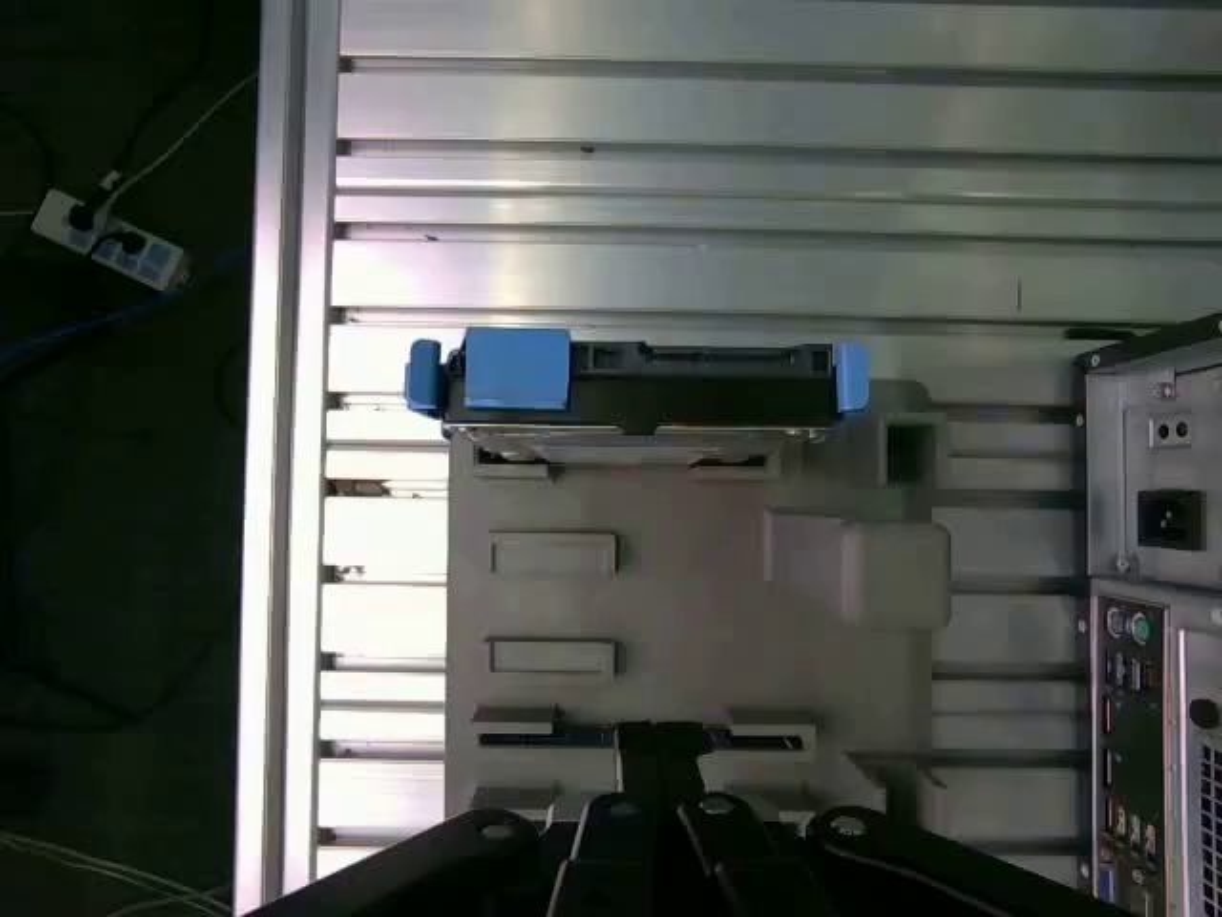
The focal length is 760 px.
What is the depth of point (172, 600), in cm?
115.6
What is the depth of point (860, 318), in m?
0.35
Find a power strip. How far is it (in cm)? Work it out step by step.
Pixel: (159, 266)
Edges: (41, 208), (184, 276)
Apparent size = √((184 − 41)² + (276 − 208)²) = 158 px
Physical size ≈ 23.4 cm
Depth = focal length × physical size ÷ apparent size = 760 × 23.4 ÷ 158 = 112.6 cm
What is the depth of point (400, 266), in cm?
35.0
